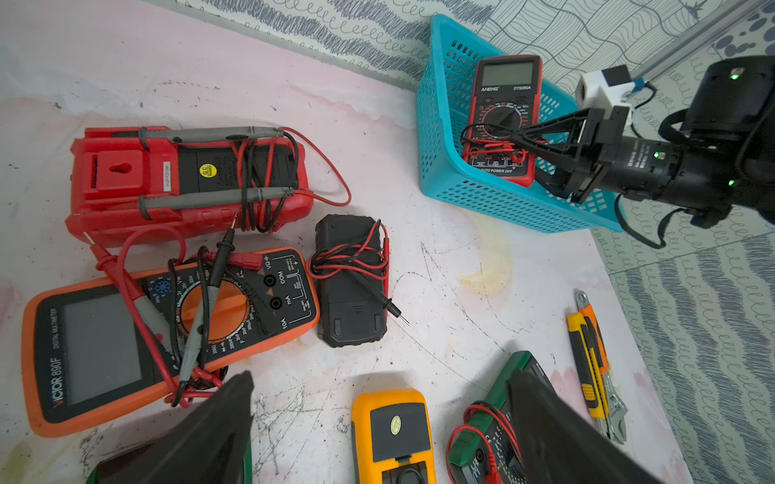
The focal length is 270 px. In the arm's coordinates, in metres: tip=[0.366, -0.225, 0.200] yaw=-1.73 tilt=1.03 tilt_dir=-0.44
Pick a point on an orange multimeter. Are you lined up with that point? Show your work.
Orange multimeter: at (90, 374)
Going straight down, the gripper lands at: (295, 391)
Error right in the picture ≈ -0.128 m
Error up in the picture ≈ 0.007 m
Picture right, in the arm's axes = (cos(yaw), sin(yaw)) = (cos(-1.73), sin(-1.73)) = (-0.159, -0.987)
Picture up, in the arm's axes = (-sin(yaw), cos(yaw)) = (0.987, -0.159)
Move = error right × picture right + error up × picture up = -0.128 × (-0.159, -0.987) + 0.007 × (0.987, -0.159) = (0.027, 0.125) m
Target = tip + move = (0.366, -0.225) + (0.027, 0.125) = (0.393, -0.100) m
Length of the move = √(0.027² + 0.125²) = 0.128 m
Lined up (within 0.02 m)? 0.128 ≥ 0.02, so no
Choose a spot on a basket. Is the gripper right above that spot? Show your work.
Basket: at (453, 182)
Going straight down, the gripper lands at: (295, 391)
Error right in the picture ≈ 0.151 m
Error up in the picture ≈ 0.219 m
Picture right, in the arm's axes = (cos(yaw), sin(yaw)) = (cos(-1.73), sin(-1.73)) = (-0.159, -0.987)
Picture up, in the arm's axes = (-sin(yaw), cos(yaw)) = (0.987, -0.159)
Move = error right × picture right + error up × picture up = 0.151 × (-0.159, -0.987) + 0.219 × (0.987, -0.159) = (0.192, -0.184) m
Target = tip + move = (0.366, -0.225) + (0.192, -0.184) = (0.558, -0.409) m
Length of the move = √(0.192² + (-0.184)²) = 0.266 m
Lined up (within 0.02 m)? 0.266 ≥ 0.02, so no
